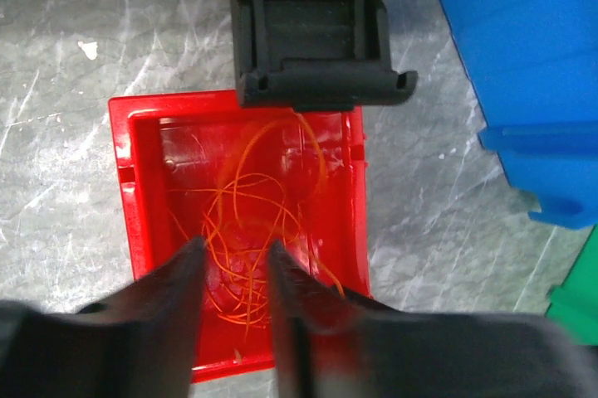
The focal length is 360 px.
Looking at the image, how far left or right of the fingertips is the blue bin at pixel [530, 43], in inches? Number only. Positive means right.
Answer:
+6.6
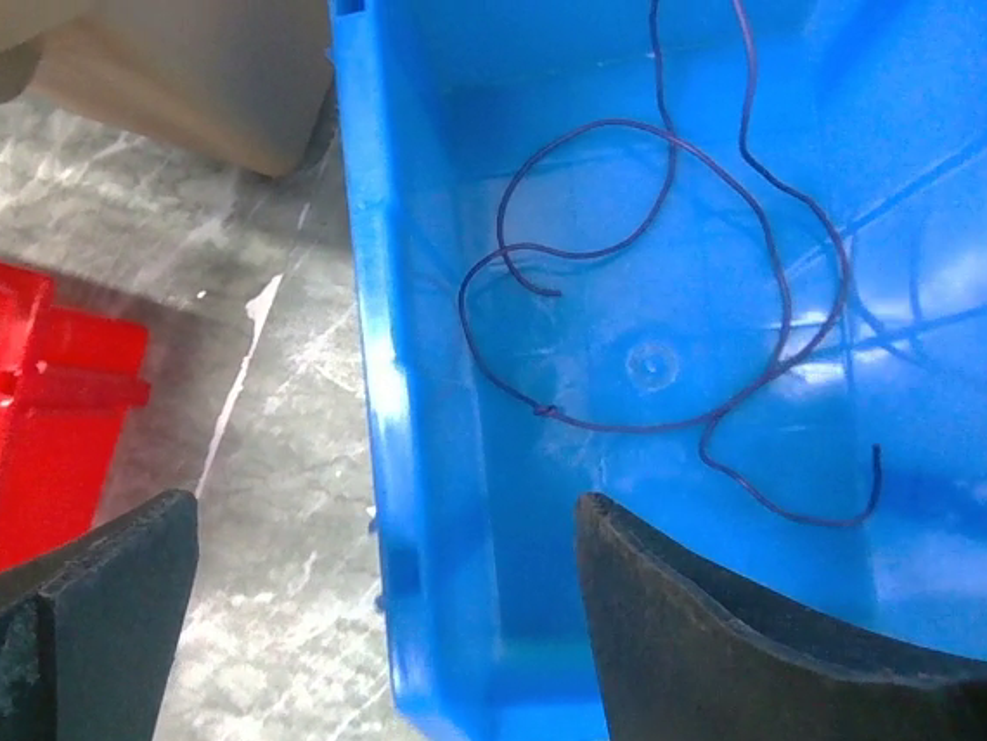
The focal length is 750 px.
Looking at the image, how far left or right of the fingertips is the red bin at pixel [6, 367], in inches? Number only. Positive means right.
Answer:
-4.6
